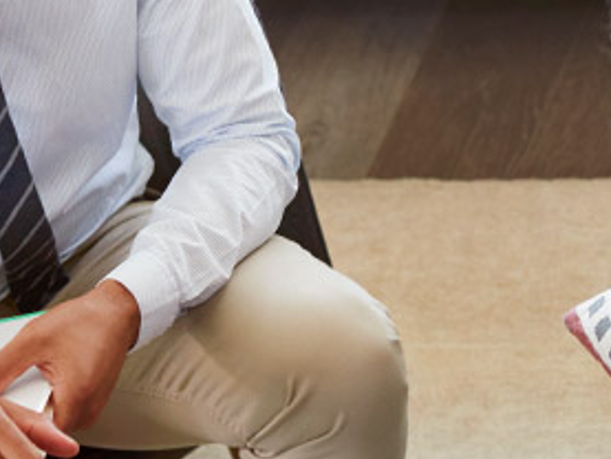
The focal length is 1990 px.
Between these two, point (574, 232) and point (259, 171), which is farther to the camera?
point (574, 232)

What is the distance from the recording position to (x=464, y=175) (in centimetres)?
269

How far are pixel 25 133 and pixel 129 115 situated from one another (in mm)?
123

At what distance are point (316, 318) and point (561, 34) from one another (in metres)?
1.27

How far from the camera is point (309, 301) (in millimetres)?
1779

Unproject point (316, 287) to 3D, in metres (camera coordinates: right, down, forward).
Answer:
(0.01, 0.05, 1.80)

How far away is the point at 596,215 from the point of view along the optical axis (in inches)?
99.3

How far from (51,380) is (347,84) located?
1408 millimetres

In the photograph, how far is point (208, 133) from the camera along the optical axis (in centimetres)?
187

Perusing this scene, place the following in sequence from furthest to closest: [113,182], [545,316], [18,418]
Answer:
[545,316] → [113,182] → [18,418]

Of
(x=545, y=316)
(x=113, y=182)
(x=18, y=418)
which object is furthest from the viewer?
(x=545, y=316)

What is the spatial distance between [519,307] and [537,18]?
713 millimetres

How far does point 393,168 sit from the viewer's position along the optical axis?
276 cm

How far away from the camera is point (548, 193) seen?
8.50 feet

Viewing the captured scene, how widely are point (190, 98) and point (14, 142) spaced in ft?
0.55

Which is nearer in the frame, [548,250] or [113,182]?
[113,182]

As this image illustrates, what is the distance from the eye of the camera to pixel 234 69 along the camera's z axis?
1868 mm

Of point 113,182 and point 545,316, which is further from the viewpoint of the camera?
point 545,316

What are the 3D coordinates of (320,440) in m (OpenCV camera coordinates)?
(0.01, 0.18, 1.75)

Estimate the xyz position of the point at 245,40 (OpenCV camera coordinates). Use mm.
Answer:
(-56, -178, 1884)

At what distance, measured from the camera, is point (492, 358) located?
7.72 feet

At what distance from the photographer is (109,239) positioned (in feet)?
6.31

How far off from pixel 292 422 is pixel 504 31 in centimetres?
136
